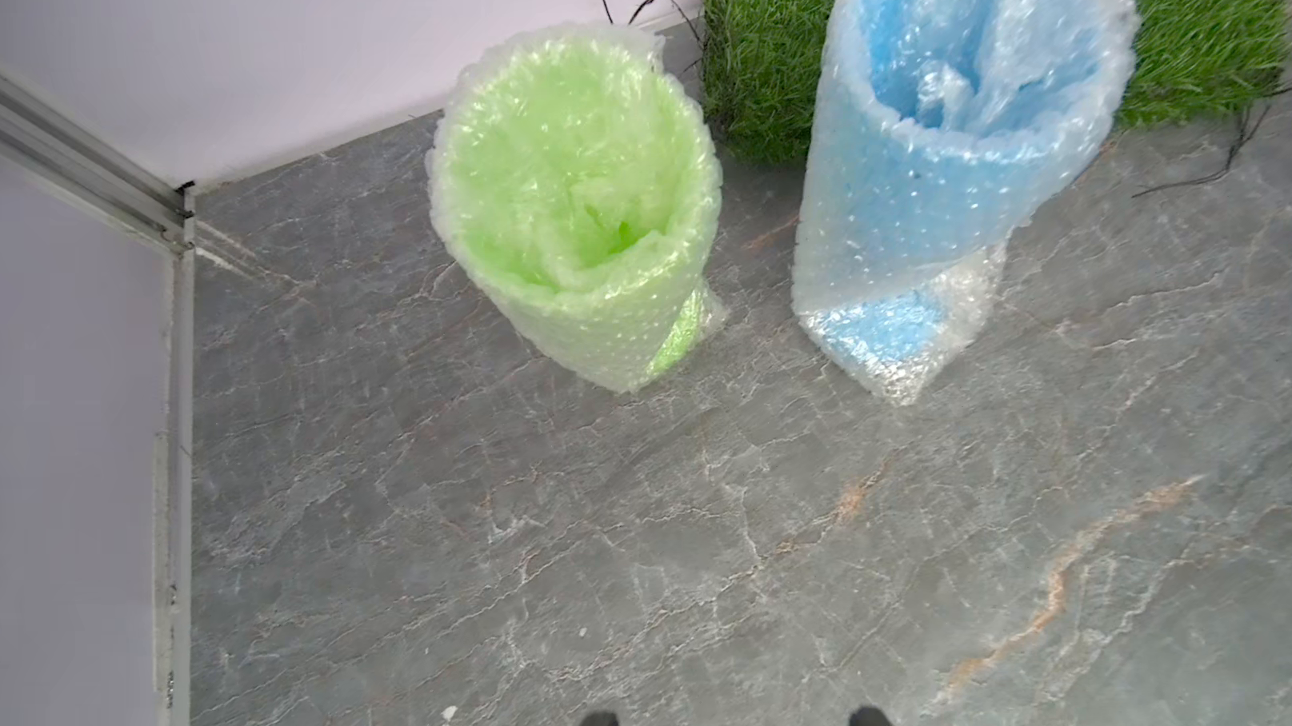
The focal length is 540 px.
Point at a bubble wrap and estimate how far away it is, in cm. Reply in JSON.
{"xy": [574, 170], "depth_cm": 20.0}
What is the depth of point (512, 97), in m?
0.177
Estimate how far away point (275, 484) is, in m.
0.356
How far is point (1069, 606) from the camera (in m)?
0.282
